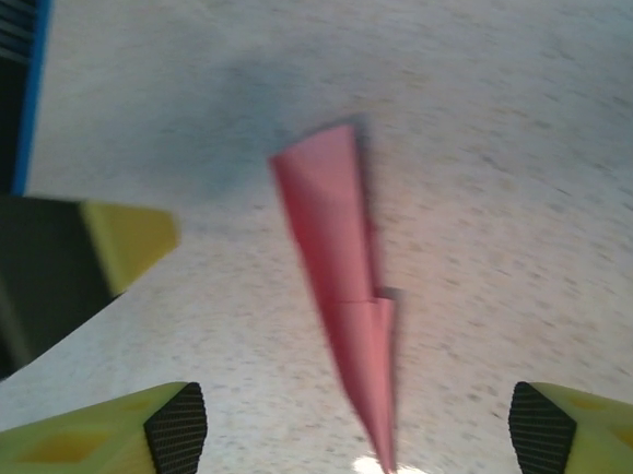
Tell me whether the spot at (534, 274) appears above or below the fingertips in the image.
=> above
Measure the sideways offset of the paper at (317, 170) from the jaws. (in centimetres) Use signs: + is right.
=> -2
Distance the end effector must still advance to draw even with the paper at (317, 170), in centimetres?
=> 19
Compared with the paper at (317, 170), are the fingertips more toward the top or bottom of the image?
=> bottom
